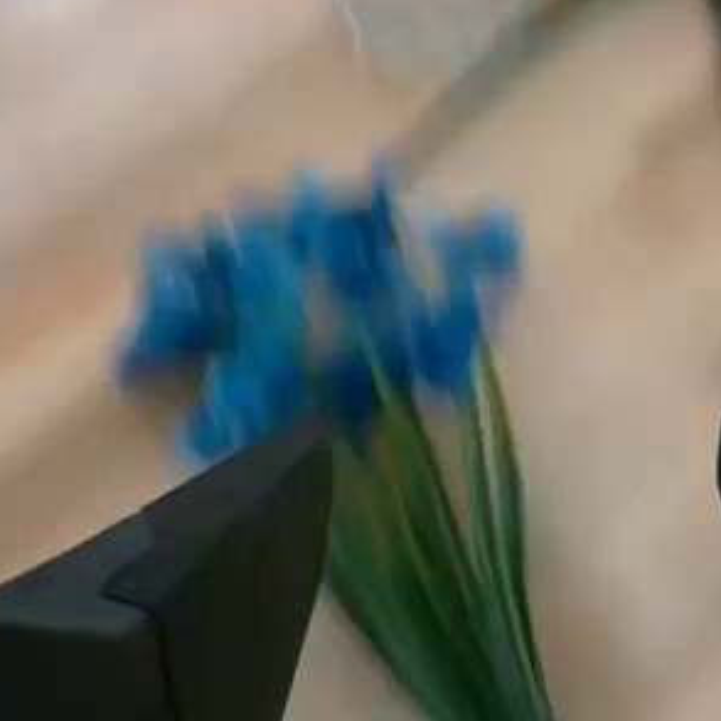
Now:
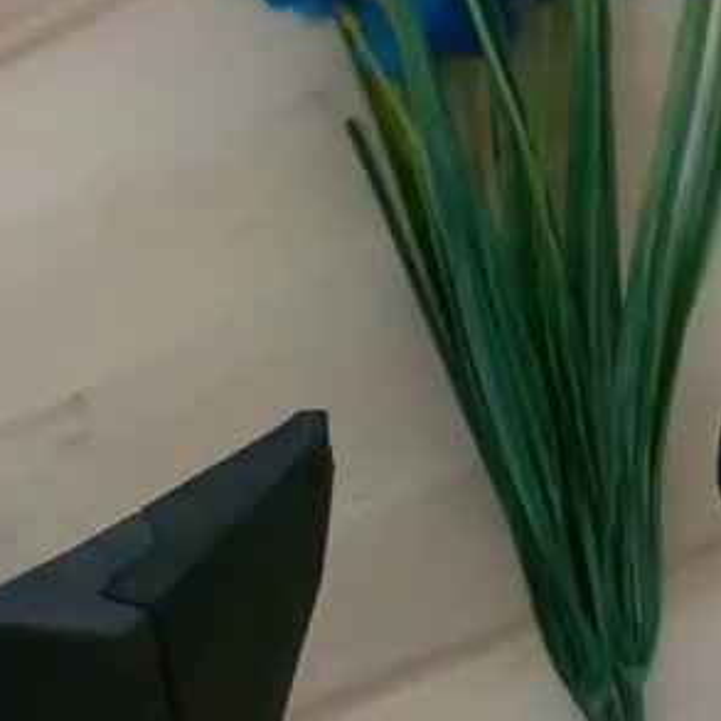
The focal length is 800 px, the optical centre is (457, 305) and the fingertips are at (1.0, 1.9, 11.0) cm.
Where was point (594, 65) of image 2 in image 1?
[414, 438]
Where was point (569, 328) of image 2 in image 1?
[459, 604]
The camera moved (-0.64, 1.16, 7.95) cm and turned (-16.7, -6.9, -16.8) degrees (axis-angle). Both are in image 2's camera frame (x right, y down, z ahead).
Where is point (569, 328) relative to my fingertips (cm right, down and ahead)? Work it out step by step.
In image 1: (459, 604)
Lens distortion: small
With the camera's turn undone = (459, 604) rotated by (16.7, 6.9, 16.8) degrees = (503, 364)
Parallax in x = 503 - 569 = -66 px
Pixels from centre = 503 - 457 = 46 px
Depth = (focal length · move right - pixels from centre · move ahead) / parallax = (800 · (-0.64) - 46 · 7.95) / (-66) = (-512 - 365.7) / (-66) = -877.7 / (-66) = 13.3 cm
Right of the camera = (x - centre x) · depth / focal length = (569 - 457) · 13.3 / 800 = 1.9 cm
Down from the camera = (y - centre y) · depth / focal length = (328 - 305) · 13.3 / 800 = 0.4 cm
Offset = (right, down, depth) - fingertips = (1.9, 0.4, 13.3) - (1.0, 1.9, 11.0) = (0.9, -1.5, 2.3) cm
Between the fingers? no
